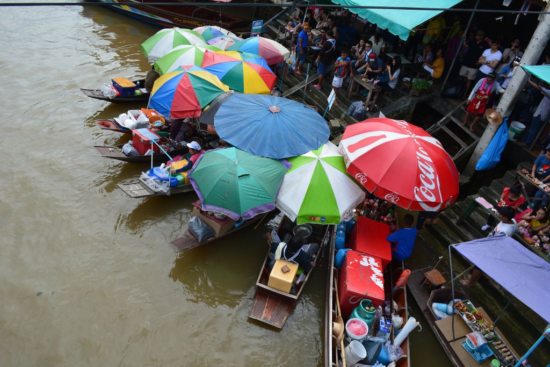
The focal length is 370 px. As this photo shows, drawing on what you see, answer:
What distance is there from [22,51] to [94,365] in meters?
14.0

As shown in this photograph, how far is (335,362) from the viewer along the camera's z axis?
6.19m

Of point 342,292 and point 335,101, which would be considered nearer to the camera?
point 342,292

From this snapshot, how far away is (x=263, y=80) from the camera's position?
1117 cm

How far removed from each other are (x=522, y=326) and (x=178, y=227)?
776 centimetres

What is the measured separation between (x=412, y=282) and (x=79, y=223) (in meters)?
7.79

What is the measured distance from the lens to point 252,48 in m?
12.7

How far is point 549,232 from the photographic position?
7602 millimetres

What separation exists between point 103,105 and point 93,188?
4.33 meters

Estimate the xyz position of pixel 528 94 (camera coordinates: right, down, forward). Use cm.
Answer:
(622, -219, 905)

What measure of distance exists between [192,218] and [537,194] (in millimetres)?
7624

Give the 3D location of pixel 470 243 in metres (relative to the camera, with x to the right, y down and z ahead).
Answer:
(3.47, 1.06, 6.54)

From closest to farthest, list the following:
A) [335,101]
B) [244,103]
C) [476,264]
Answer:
[476,264], [244,103], [335,101]

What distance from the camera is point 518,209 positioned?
8.27 metres

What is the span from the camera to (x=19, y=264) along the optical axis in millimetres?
7766

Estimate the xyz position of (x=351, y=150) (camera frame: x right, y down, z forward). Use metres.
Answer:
(1.61, -0.70, 7.77)

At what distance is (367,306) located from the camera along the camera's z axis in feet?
22.8

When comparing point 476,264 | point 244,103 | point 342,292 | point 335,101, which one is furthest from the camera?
point 335,101

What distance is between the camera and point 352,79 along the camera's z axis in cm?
1190

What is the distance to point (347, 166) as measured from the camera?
7.70m

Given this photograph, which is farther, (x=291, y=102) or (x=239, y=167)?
(x=291, y=102)

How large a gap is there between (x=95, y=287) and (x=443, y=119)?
394 inches

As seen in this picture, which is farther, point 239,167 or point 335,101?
point 335,101
